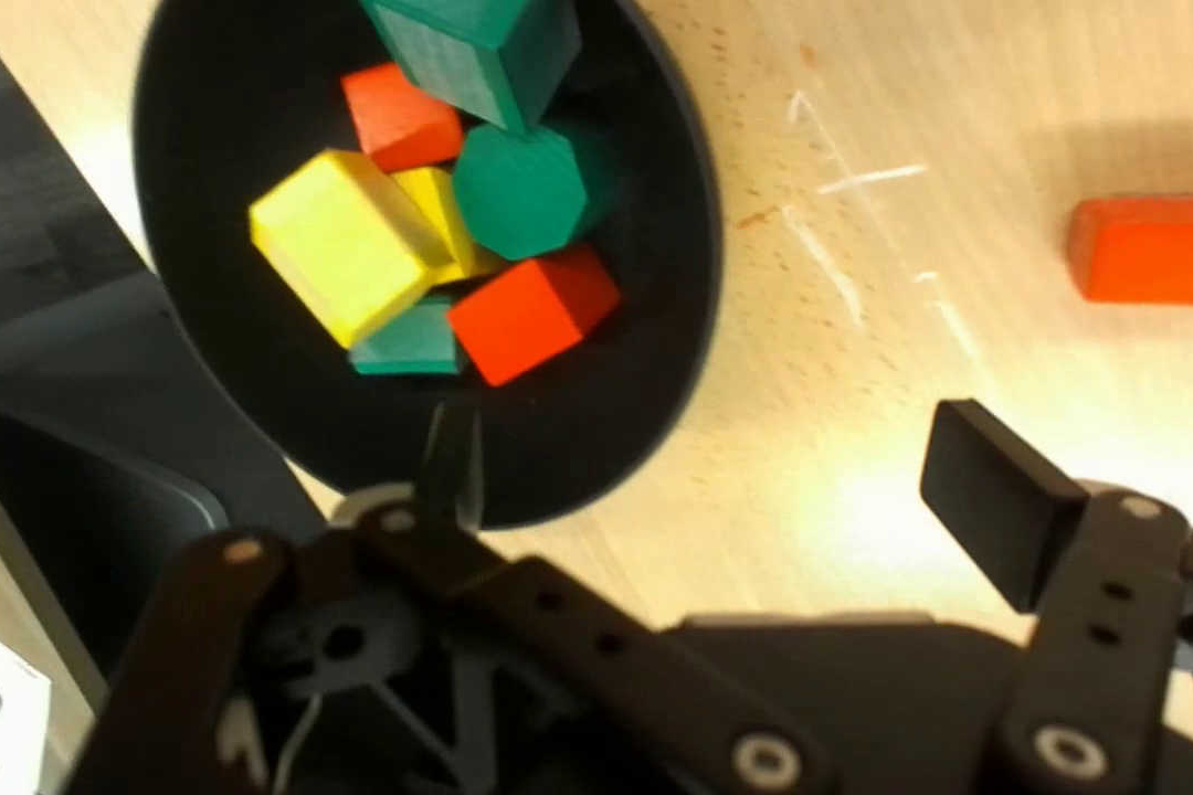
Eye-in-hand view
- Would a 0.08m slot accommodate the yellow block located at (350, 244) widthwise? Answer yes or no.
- yes
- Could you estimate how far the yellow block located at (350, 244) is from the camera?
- 8.3in
